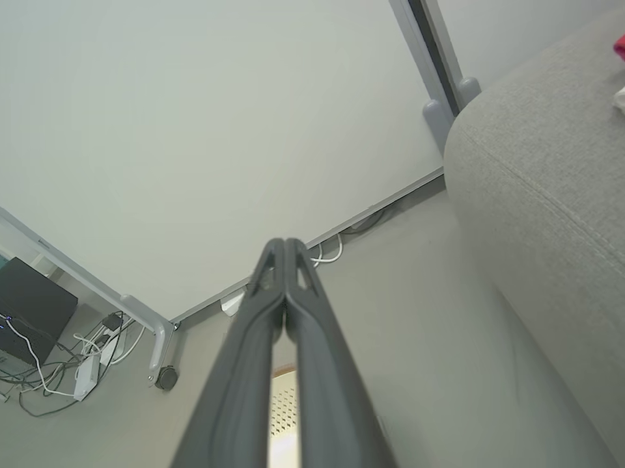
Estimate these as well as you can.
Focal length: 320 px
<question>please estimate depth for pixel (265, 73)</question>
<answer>roughly 0.603 m</answer>
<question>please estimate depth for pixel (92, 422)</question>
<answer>roughly 0.967 m</answer>
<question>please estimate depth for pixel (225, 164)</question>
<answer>roughly 0.699 m</answer>
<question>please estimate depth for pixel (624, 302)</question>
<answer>roughly 0.197 m</answer>
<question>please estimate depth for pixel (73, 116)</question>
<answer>roughly 0.598 m</answer>
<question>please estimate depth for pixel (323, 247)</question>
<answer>roughly 0.940 m</answer>
